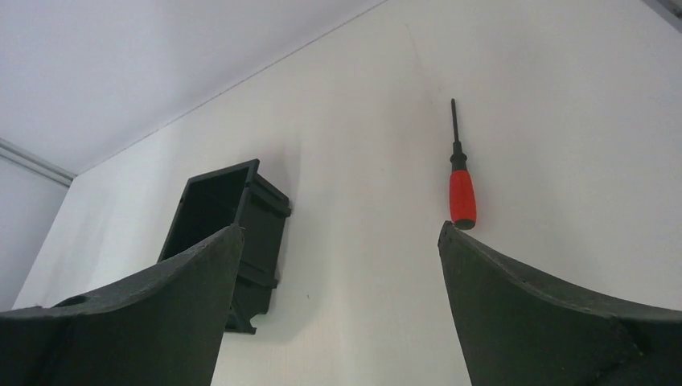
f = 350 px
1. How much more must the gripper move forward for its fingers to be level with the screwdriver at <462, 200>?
0.098 m
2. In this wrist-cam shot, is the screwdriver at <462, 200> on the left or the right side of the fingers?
right
